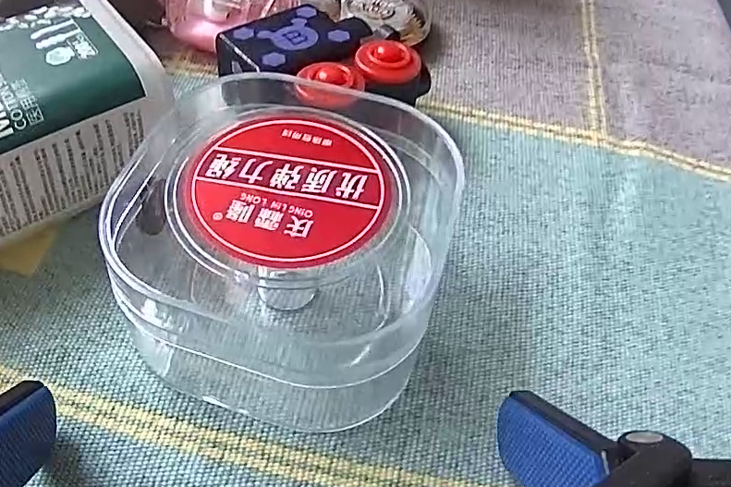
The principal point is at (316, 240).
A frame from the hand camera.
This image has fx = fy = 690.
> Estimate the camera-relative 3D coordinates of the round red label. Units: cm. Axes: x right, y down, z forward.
(-0.1, -1.0, 14.6)
